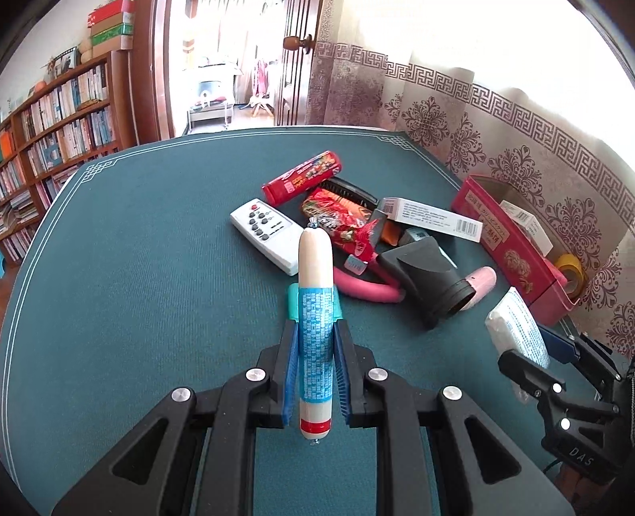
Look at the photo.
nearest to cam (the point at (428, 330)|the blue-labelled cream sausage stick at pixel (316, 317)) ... The blue-labelled cream sausage stick at pixel (316, 317)
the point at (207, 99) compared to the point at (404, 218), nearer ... The point at (404, 218)
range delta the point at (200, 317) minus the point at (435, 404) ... 11 centimetres
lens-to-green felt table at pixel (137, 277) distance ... 19 centimetres
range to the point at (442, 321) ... 20 centimetres
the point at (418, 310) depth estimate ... 20 centimetres
